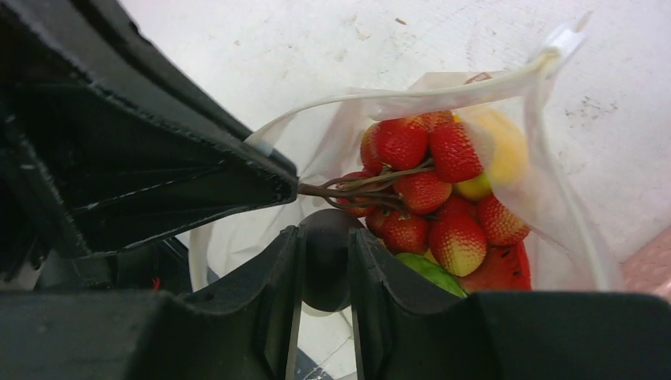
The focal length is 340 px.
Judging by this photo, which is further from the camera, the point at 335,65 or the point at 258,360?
the point at 335,65

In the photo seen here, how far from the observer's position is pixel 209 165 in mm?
122

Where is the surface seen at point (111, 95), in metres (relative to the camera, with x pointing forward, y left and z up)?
(0.089, 0.058, 0.025)

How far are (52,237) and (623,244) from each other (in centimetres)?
37.6

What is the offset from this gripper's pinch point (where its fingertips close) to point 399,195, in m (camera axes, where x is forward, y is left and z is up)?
(0.080, -0.047, 0.014)

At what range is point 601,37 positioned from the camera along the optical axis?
0.292 meters

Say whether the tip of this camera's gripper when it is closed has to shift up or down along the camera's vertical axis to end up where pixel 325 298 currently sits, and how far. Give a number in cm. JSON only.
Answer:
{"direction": "down", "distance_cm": 2.9}

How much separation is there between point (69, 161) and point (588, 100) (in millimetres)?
363

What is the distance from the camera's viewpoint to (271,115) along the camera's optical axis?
391mm

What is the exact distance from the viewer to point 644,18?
283 millimetres

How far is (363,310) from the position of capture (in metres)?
0.096

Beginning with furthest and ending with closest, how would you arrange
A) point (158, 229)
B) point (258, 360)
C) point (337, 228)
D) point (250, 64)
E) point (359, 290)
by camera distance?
1. point (250, 64)
2. point (337, 228)
3. point (158, 229)
4. point (359, 290)
5. point (258, 360)

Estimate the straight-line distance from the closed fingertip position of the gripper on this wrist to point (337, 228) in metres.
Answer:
0.006

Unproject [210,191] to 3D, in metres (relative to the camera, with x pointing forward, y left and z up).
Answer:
(0.130, 0.046, -0.001)

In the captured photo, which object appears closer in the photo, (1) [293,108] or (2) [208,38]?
(1) [293,108]

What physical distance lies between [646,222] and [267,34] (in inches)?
16.12

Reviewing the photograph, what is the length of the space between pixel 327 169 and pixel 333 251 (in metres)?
0.225

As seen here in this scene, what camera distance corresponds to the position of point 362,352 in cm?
10.0

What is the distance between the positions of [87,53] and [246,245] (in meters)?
0.329

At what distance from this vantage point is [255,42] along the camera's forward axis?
1.318ft

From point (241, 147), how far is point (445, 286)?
154 millimetres

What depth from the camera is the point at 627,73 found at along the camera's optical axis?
28.5cm

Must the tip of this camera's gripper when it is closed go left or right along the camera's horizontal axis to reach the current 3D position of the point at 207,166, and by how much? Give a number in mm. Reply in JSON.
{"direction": "left", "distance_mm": 42}

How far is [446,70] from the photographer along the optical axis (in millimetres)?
332

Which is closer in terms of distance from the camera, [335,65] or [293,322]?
[293,322]

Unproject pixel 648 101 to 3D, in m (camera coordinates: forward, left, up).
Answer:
(0.280, -0.261, 0.073)

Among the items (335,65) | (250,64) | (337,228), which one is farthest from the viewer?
(250,64)
